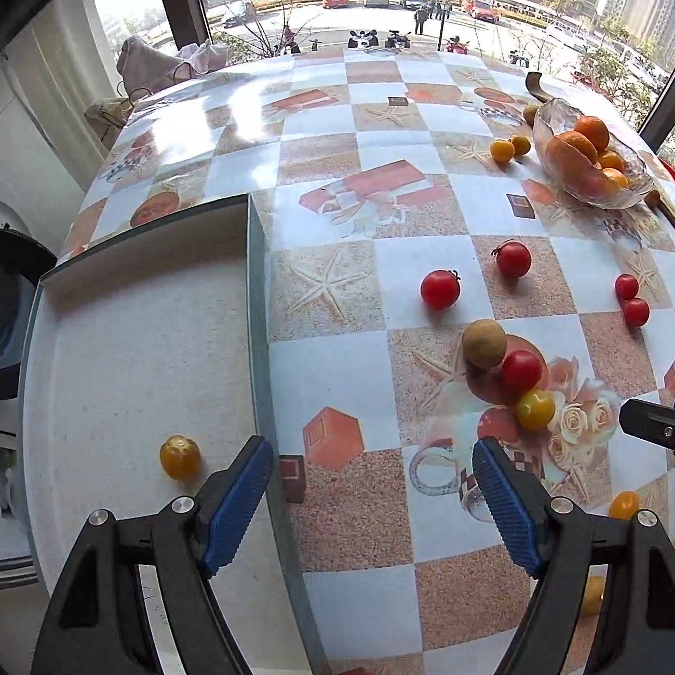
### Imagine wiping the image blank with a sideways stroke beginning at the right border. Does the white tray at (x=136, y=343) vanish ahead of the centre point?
No

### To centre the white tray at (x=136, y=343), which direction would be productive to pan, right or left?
Left

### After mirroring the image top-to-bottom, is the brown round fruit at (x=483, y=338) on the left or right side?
Right

